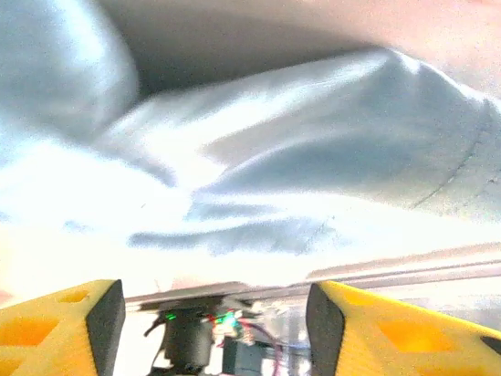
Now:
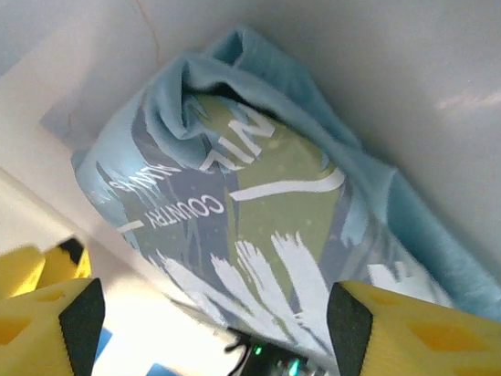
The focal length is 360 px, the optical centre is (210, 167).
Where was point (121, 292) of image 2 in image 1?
hidden
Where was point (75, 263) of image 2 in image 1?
out of view
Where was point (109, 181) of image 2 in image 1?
out of view
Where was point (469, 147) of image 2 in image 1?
out of view
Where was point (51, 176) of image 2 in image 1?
out of view
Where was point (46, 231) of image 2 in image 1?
out of view
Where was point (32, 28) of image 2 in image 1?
out of view
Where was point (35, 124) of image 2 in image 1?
out of view
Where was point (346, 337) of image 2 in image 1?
on the gripper
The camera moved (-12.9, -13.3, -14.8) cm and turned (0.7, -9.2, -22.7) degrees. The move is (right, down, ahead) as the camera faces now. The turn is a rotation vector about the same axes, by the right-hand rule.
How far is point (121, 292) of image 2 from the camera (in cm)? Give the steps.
Same point in image 1: hidden, so can't triangulate
Estimated depth ~ 79.3 cm
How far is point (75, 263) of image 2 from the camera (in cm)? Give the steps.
Same point in image 1: out of view, so can't triangulate
Estimated depth ~ 26.4 cm
